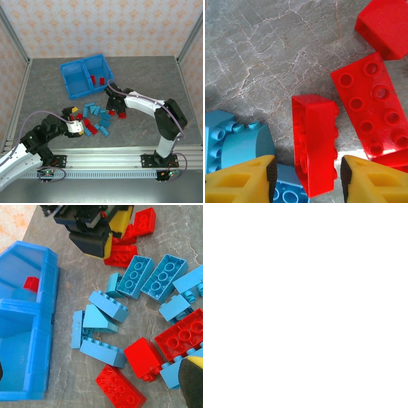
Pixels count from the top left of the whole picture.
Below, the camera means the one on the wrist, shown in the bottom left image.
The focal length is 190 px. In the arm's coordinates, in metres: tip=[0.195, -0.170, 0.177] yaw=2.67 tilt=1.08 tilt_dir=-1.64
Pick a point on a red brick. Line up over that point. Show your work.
Red brick: at (120, 386)
Going straight down, the gripper lands at: (171, 379)
Gap right in the image ≈ -0.067 m
Gap up in the image ≈ -0.004 m
Image right, in the arm's axes = (cos(yaw), sin(yaw)) = (cos(2.67), sin(2.67)) = (-0.891, 0.454)
Image up, in the arm's axes = (-sin(yaw), cos(yaw)) = (-0.454, -0.891)
Move = gap right × image right + gap up × image up = -0.067 × (-0.891, 0.454) + (-0.004) × (-0.454, -0.891) = (0.062, -0.027) m
Goal = tip + move = (0.195, -0.170) + (0.062, -0.027) = (0.257, -0.197) m
Distance to move = √(0.062² + (-0.027)²) = 0.068 m
Lined up before the move (within 0.02 m)? 0.068 ≥ 0.02, so no
